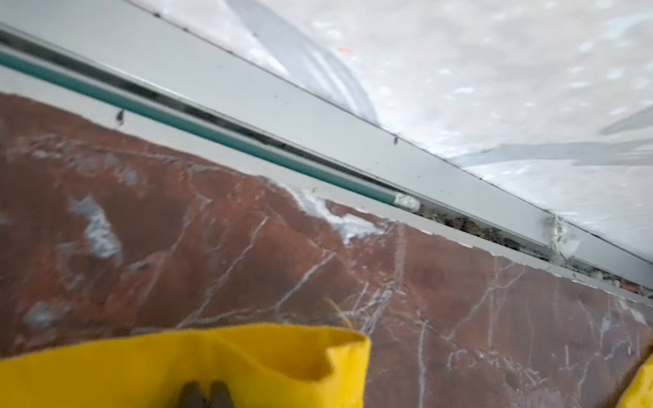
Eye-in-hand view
Q1. Would you say point [401, 202] lies more than 30 cm from where the camera is?
(a) Yes
(b) No
A1. b

Q2. Which of these two is further from the camera: point [573, 403], point [563, 136]?
(a) point [563, 136]
(b) point [573, 403]
A2. b

Q3. is point [90, 88] closer than 14 cm to the camera
(a) No
(b) Yes
A3. b

